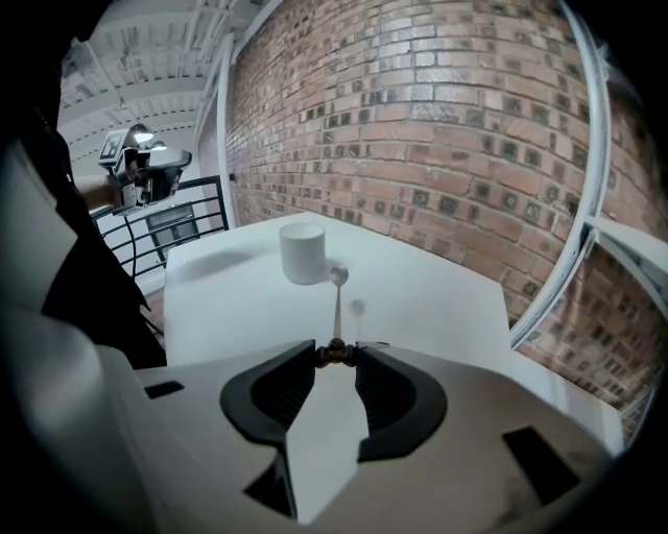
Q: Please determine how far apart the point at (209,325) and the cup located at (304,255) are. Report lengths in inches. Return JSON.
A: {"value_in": 7.5}
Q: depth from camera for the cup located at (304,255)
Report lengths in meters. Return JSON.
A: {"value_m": 0.259}
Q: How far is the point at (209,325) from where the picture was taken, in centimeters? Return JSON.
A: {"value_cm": 19.4}
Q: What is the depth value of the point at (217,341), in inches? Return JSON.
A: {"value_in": 6.9}
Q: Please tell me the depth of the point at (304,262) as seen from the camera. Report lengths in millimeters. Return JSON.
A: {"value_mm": 266}
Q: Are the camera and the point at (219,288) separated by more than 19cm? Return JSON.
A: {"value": true}
